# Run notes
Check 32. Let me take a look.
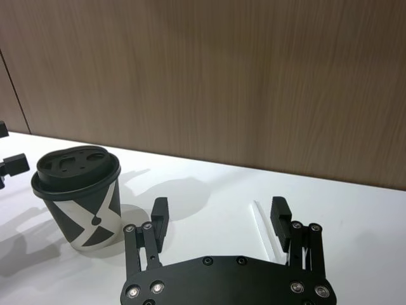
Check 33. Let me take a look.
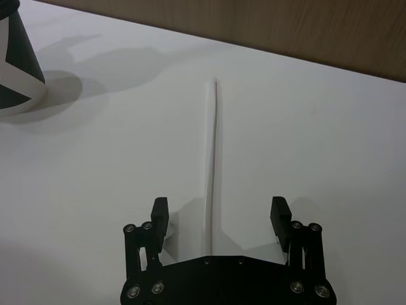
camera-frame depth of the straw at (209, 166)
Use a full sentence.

From the look of it, the straw at (209, 166) is 222 mm from the camera.

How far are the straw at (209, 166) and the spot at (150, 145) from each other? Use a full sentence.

The 3D distance between the straw at (209, 166) and the spot at (150, 145) comes to 60 mm.

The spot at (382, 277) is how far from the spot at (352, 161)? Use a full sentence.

The real-world distance between the spot at (352, 161) and the spot at (382, 277) is approximately 101 mm.

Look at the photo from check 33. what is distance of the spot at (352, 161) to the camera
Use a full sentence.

The distance between the lens and the spot at (352, 161) is 234 mm.

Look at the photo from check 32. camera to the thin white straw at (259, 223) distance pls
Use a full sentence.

The camera is separated from the thin white straw at (259, 223) by 330 mm.

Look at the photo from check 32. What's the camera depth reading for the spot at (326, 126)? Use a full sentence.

The spot at (326, 126) lies at roughly 372 mm from the camera.

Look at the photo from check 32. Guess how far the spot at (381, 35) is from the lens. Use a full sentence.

The range from the camera to the spot at (381, 35) is 299 mm.

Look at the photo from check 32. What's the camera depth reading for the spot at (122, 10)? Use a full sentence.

The z-distance from the camera to the spot at (122, 10) is 390 mm.

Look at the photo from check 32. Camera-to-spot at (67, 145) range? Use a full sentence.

The z-distance from the camera to the spot at (67, 145) is 553 mm.

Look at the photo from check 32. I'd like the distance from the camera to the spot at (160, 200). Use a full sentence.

Relative to the camera, the spot at (160, 200) sits at a depth of 168 mm.

